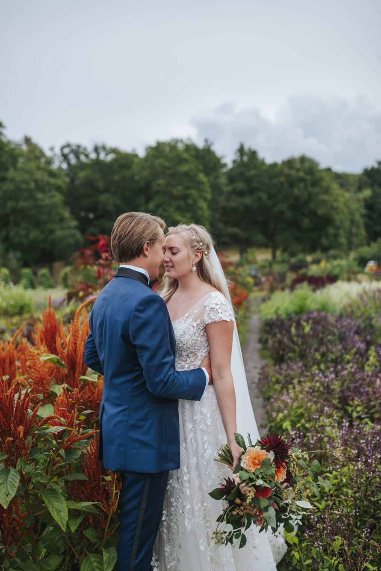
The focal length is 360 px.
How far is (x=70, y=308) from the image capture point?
23.9 feet

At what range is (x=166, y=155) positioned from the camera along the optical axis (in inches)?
1233

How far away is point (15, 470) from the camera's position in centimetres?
140

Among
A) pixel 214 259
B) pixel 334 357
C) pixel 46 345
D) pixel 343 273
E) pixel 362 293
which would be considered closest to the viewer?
pixel 214 259

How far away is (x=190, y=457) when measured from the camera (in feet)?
6.39

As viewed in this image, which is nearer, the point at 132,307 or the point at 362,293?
the point at 132,307

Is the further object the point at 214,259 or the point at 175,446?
the point at 214,259

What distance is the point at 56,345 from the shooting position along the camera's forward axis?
8.84 ft

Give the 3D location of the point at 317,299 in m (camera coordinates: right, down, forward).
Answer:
(2.92, 0.32, 8.20)

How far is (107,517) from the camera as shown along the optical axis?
5.65 ft

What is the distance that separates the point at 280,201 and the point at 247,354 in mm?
34827

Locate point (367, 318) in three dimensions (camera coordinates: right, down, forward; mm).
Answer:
(3157, 596, 6371)

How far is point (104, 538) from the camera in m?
1.69

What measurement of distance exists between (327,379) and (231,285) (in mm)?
2122

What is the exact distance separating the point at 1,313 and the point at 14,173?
21.4 meters

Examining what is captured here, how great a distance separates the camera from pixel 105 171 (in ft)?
119

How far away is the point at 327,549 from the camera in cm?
226

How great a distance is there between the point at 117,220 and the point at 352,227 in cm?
4741

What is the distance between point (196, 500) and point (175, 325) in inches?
37.0

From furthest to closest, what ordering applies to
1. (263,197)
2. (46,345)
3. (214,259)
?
1. (263,197)
2. (46,345)
3. (214,259)

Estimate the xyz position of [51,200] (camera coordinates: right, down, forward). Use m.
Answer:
(-11.28, -6.85, 28.84)

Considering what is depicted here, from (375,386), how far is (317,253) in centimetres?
2678
